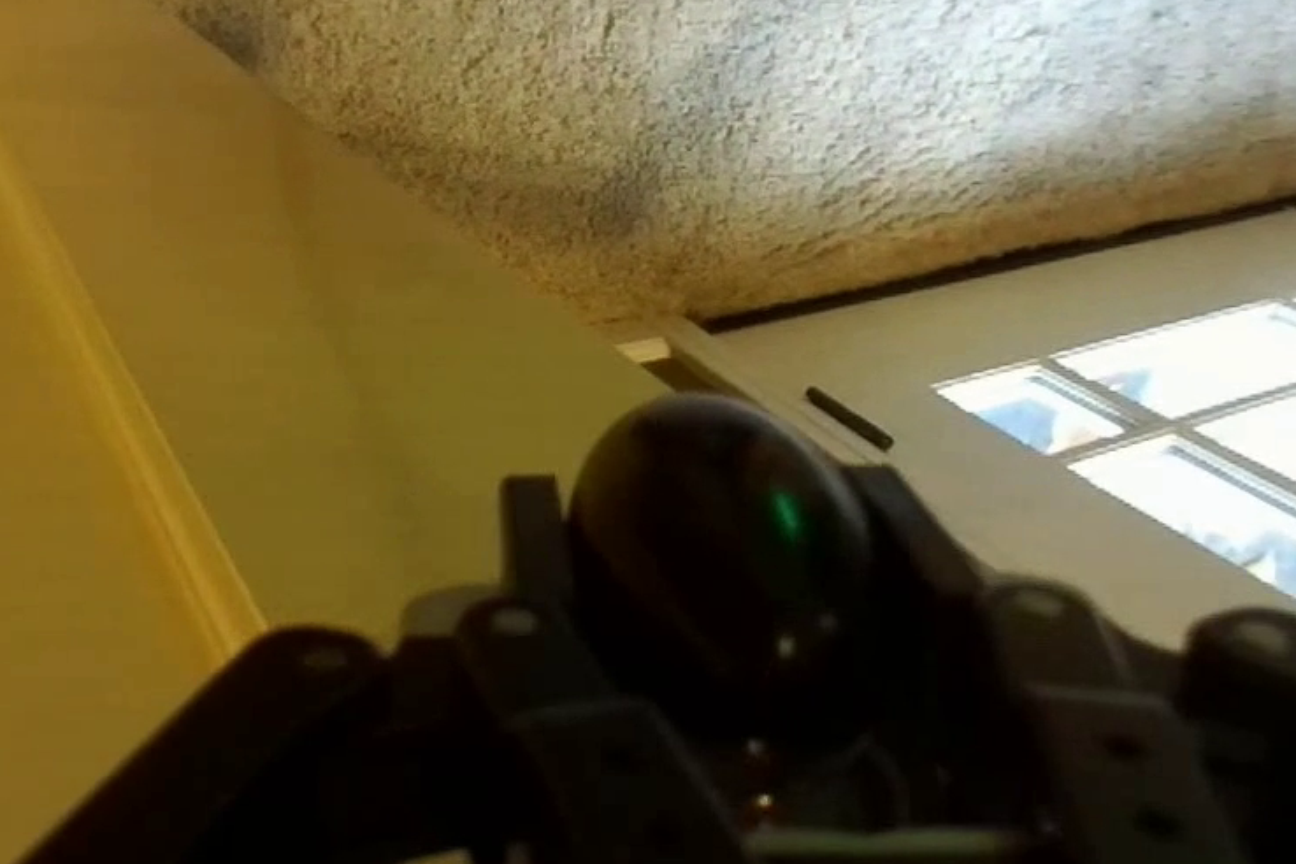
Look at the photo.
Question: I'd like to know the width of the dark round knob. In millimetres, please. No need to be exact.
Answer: 33mm

